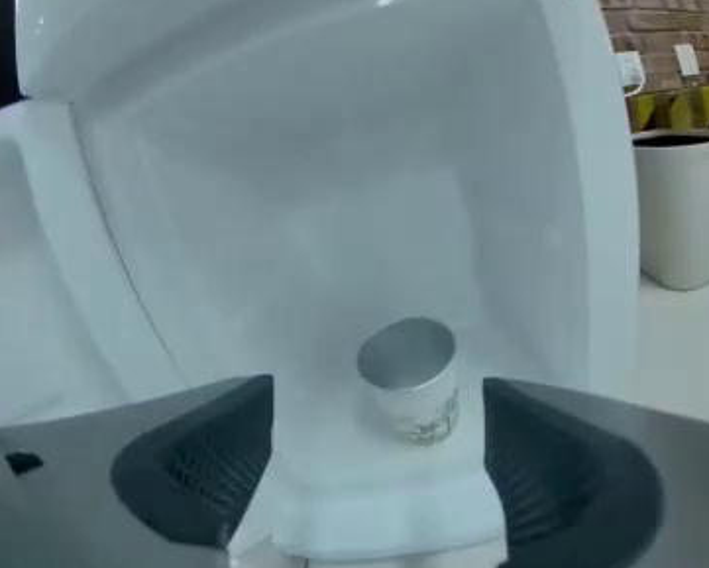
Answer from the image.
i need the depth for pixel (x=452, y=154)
The depth is 25.4 centimetres.
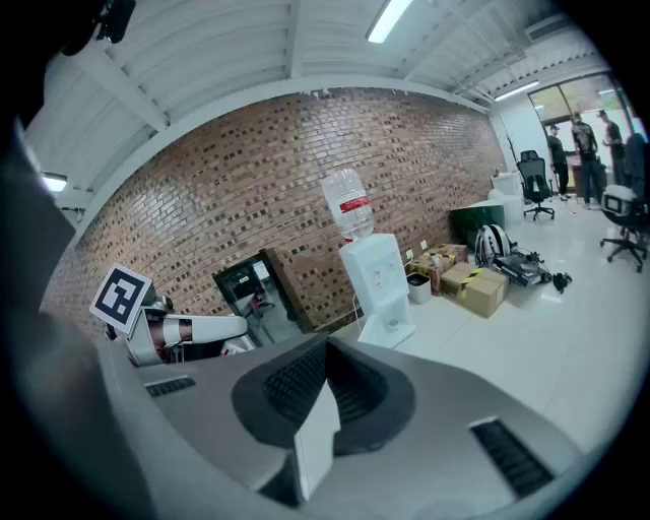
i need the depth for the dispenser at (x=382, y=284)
The depth is 92.3 centimetres.
